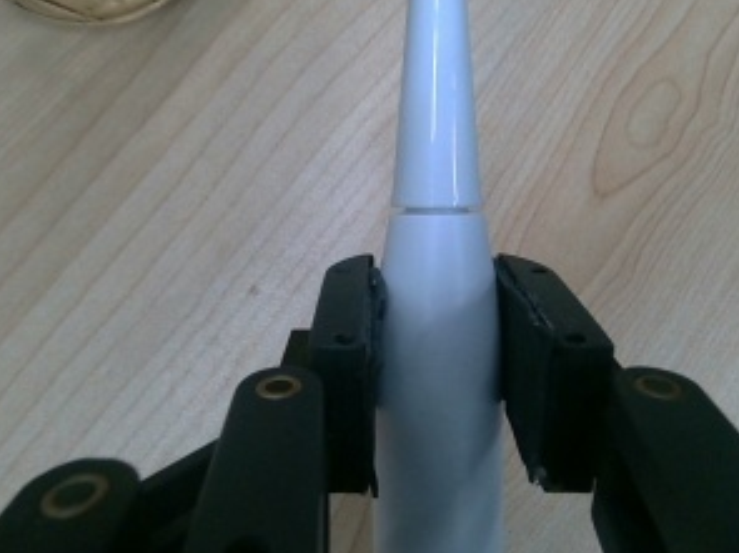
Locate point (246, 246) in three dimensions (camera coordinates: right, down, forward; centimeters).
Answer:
(-3.4, -0.8, 15.1)

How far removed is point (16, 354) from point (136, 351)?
0.032 metres

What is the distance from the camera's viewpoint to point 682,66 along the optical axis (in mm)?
162

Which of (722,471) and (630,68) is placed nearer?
(722,471)

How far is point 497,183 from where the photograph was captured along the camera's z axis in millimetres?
155

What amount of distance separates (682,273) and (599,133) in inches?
1.84

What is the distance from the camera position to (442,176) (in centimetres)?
8.8

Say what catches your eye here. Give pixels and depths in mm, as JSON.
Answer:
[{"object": "toothbrush", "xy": [437, 133], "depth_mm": 88}]

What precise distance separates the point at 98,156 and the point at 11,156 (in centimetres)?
2.4

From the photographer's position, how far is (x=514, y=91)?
159mm

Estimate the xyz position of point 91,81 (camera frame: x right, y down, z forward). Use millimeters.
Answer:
(-80, -56, 157)

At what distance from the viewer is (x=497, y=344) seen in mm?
93

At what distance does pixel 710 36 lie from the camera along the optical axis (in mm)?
163

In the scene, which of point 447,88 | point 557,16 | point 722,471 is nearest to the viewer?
point 722,471

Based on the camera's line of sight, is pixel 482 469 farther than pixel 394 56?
No

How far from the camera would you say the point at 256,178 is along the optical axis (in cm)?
15.4

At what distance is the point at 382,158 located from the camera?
155mm

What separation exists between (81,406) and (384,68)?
0.125m
